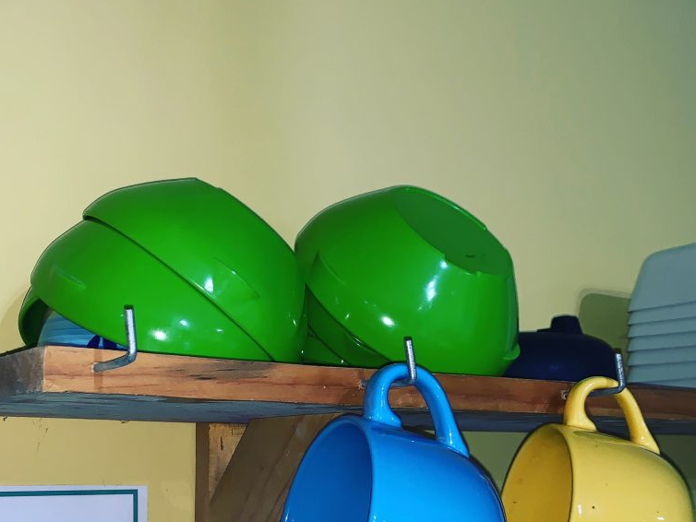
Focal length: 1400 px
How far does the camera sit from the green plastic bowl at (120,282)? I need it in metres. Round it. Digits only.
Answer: 0.66
